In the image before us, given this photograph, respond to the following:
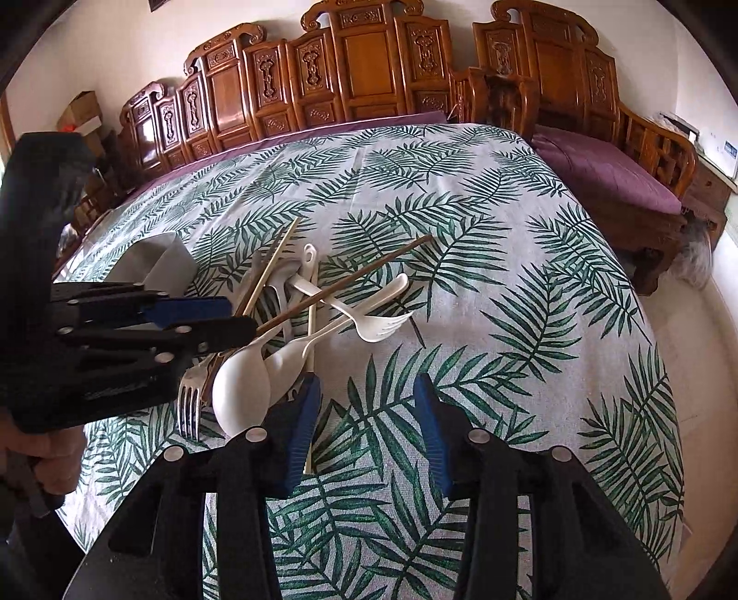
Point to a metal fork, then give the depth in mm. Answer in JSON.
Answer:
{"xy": [189, 401], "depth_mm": 173}

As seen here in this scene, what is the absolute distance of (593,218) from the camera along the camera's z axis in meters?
0.569

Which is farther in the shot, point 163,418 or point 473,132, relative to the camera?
point 473,132

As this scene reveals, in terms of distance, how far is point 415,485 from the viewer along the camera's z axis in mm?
135

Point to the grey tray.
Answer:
[156, 258]

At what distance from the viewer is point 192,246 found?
334 mm

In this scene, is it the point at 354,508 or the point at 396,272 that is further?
the point at 396,272

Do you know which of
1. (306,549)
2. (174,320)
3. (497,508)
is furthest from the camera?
(174,320)

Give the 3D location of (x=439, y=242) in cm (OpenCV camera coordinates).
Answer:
(6.7, -6.5, 25.5)

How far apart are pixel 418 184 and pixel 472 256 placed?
0.487 feet

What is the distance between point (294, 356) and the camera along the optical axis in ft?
0.596

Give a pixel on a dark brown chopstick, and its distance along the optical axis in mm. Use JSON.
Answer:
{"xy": [343, 285], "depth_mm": 233}

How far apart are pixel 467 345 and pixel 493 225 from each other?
0.485 feet

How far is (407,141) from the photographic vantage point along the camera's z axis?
448 millimetres

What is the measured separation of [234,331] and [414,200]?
25.0 centimetres

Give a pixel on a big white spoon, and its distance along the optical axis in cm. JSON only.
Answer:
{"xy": [242, 383], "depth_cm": 16.8}

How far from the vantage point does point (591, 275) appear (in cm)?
20.3

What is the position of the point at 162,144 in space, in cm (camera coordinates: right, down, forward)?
(-122.7, -100.2, 114.6)

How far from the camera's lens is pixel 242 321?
14.7 centimetres

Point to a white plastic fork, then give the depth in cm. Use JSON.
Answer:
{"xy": [380, 325], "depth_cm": 19.1}

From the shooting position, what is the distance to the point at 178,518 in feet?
0.136

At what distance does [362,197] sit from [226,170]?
0.413 metres
